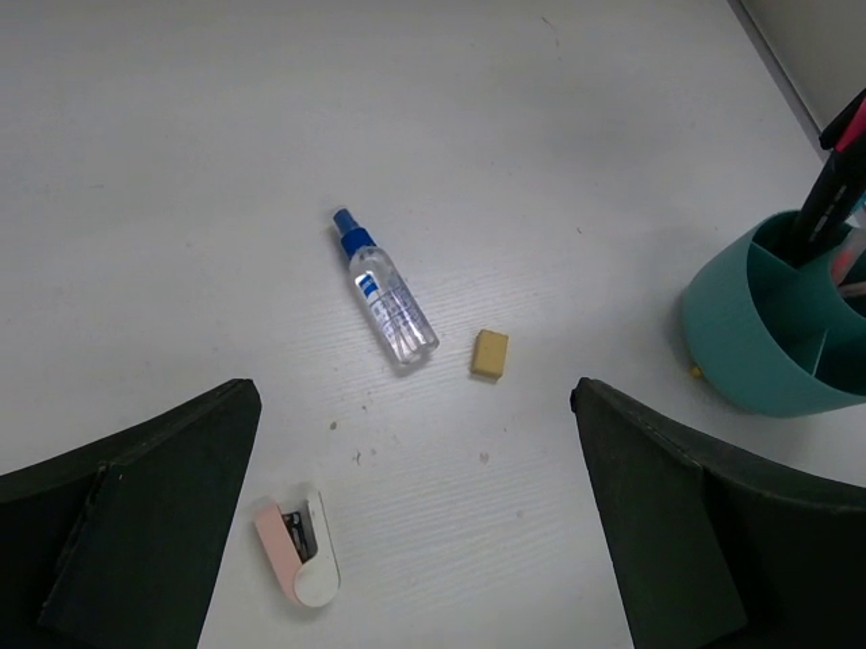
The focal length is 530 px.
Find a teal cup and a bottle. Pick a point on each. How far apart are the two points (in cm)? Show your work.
Teal cup: pixel (794, 327), depth ~ 37.9 cm
Bottle: pixel (403, 330), depth ~ 37.4 cm
Difference across the image ~ 28.2 cm
Depth difference = 37.9 - 37.4 = 0.5 cm
Distance = sqrt(difference across the image**2 + depth difference**2) = sqrt(28.2**2 + 0.5**2) = 28.2 cm
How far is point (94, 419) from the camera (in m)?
0.336
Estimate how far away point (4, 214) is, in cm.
37.0
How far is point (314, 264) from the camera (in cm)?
40.5
